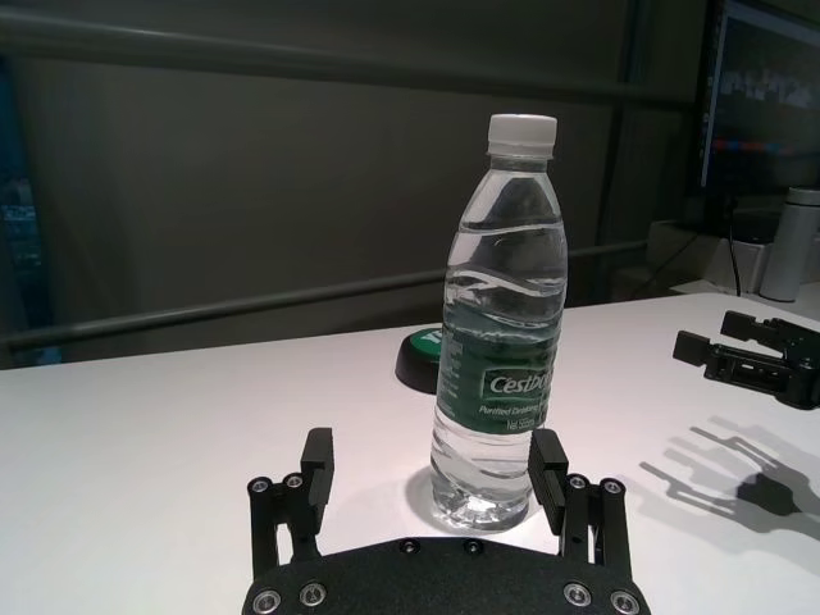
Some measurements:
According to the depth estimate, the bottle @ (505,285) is 10.0 in from the camera.
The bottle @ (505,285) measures 2.4 in across.
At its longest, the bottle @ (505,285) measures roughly 9.1 in.
